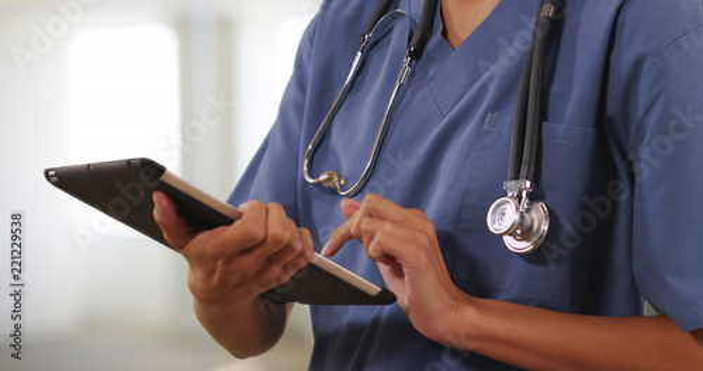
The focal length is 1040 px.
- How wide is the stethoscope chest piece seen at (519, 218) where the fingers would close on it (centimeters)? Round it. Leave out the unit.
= 5
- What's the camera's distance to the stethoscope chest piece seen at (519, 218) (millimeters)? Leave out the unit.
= 766
